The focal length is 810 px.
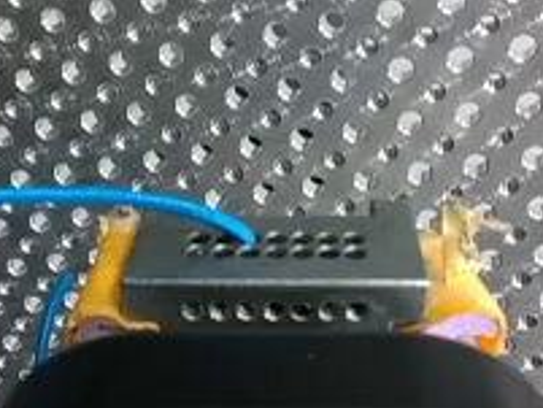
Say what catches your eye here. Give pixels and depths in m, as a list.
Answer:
- grey connector [271,287]: 0.114 m

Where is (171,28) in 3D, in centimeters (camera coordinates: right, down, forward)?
(-3.6, -6.3, 29.0)

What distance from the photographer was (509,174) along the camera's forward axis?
29.1cm

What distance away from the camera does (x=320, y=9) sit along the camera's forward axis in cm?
27.6

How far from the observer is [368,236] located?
12.3 cm

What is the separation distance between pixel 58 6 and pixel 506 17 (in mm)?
158

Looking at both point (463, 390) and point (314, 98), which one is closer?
point (463, 390)

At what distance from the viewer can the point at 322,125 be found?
297 millimetres

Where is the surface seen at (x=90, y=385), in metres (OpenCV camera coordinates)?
(-0.018, 0.018, 0.080)

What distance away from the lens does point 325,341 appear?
8.4 cm

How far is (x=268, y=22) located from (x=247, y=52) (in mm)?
14

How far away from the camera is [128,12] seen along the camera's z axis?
29.0 cm

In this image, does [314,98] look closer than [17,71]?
Yes

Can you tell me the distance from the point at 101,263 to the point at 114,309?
0.01 metres

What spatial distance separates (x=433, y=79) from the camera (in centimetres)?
27.9

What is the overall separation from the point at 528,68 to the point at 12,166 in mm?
206

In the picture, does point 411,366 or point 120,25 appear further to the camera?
point 120,25

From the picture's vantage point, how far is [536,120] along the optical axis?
279mm
